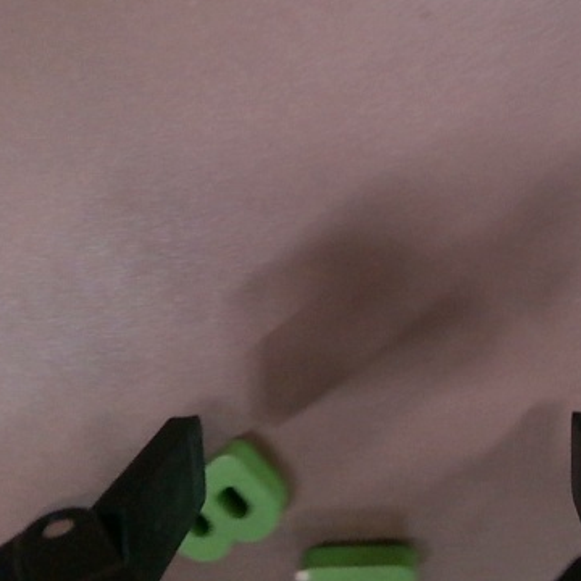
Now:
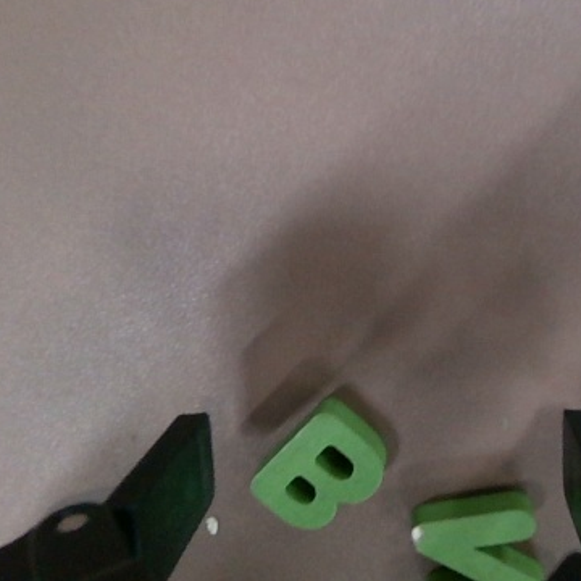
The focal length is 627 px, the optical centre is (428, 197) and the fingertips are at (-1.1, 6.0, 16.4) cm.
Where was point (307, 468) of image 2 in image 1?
[207, 505]
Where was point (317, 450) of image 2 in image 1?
[217, 489]
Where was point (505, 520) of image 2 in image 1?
[388, 574]
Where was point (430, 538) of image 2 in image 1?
out of view
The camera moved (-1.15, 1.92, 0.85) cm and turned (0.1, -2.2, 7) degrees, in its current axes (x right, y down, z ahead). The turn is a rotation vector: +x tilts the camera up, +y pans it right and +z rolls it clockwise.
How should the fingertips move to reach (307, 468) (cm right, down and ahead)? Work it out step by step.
In image 1: (207, 505)
Lens distortion: small
Without the rotation = (207, 505) rotated by (-0.1, 2.2, -7) degrees = (272, 526)
Disparity in y = 526 − 468 = 58 px
Pixels from centre = 526 − 197 = 329 px
Depth = (focal length × move down − pixels from centre × move ahead) / disparity = (627 × 1.92 − 329 × 0.85) / 58 = (1203.84 − 279.65) / 58 = 924.19 / 58 = 15.9 cm
Right of the camera = (x − centre x) × depth / focal length = (307 − 428) × 15.9 / 627 = -3.1 cm
Down from the camera = (y − centre y) × depth / focal length = (468 − 197) × 15.9 / 627 = 6.9 cm
From the fingertips = (right, down, depth) − fingertips = (-3.1, 6.9, 15.9) − (-1.1, 6.0, 16.4) = (-2.0, 0.9, -0.5) cm
Would the fingertips close on that exact spot? maybe
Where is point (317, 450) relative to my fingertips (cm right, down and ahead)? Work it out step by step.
In image 1: (217, 489)
Lens distortion: small
Without the rotation = (217, 489) rotated by (-0.1, 2.2, -7) degrees = (280, 509)
Disparity in y = 509 − 450 = 59 px
Pixels from centre = 509 − 197 = 312 px
Depth = (focal length × move down − pixels from centre × move ahead) / disparity = (627 × 1.92 − 312 × 0.85) / 59 = (1203.84 − 265.2) / 59 = 938.64 / 59 = 15.9 cm
Right of the camera = (x − centre x) × depth / focal length = (317 − 428) × 15.9 / 627 = -2.8 cm
Down from the camera = (y − centre y) × depth / focal length = (450 − 197) × 15.9 / 627 = 6.4 cm
From the fingertips = (right, down, depth) − fingertips = (-2.8, 6.4, 15.9) − (-1.1, 6.0, 16.4) = (-1.7, 0.4, -0.5) cm
Would the fingertips close on that exact spot? yes
